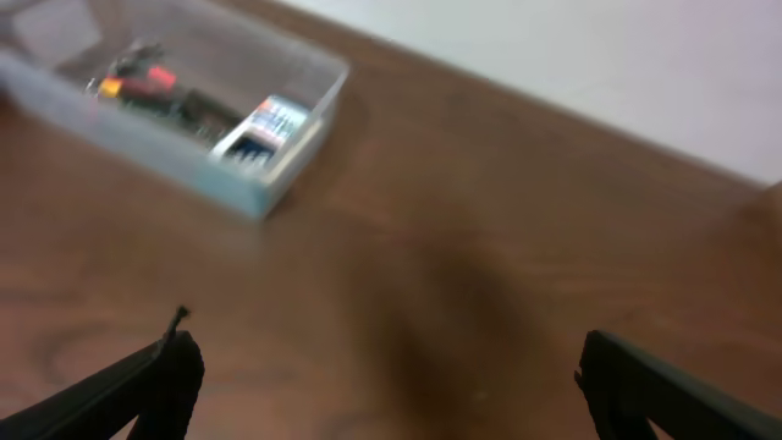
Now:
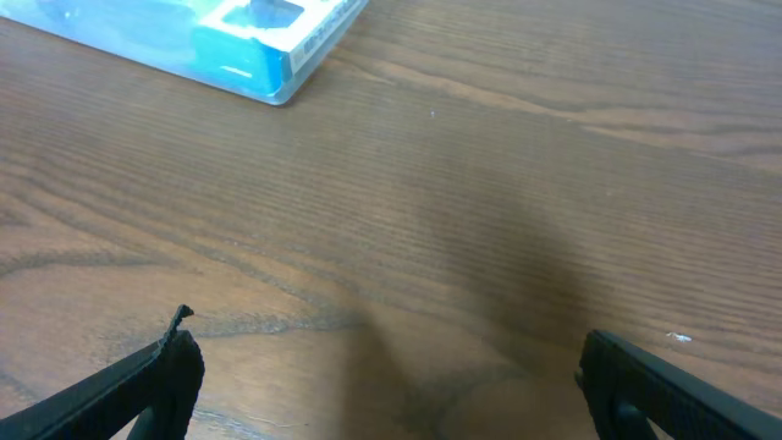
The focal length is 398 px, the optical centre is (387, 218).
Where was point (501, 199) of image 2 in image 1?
[397, 300]
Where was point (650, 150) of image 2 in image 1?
[495, 271]
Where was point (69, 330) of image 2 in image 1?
hidden
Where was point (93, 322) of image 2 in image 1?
hidden
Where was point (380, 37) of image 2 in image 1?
[335, 167]
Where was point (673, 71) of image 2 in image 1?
[524, 212]
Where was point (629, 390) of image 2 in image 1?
on the gripper
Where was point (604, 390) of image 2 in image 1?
on the gripper
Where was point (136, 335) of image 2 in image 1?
hidden
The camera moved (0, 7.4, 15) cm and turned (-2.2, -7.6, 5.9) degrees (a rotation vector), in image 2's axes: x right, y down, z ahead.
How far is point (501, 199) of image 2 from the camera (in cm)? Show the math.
Same point in image 1: (397, 300)
Lens distortion: small
With the camera's turn undone = (397, 300) rotated by (2.2, 7.6, -5.9) degrees = (458, 281)
Parallax in y = 281 - 199 = 82 px
Pixels from centre = 281 - 218 = 63 px
Depth = (focal length * move down - pixels from centre * move ahead) / parallax = (398 * 7.4 - 63 * 15) / 82 = (2945.2 - 945) / 82 = 2000.2 / 82 = 24.4 cm
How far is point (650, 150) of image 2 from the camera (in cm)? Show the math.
Same point in image 1: (495, 271)
Lens distortion: small
With the camera's turn undone = (495, 271) rotated by (2.2, 7.6, -5.9) degrees = (558, 243)
Parallax in y = 243 - 150 = 93 px
Pixels from centre = 243 - 218 = 25 px
Depth = (focal length * move down - pixels from centre * move ahead) / parallax = (398 * 7.4 - 25 * 15) / 93 = (2945.2 - 375) / 93 = 2570.2 / 93 = 27.6 cm
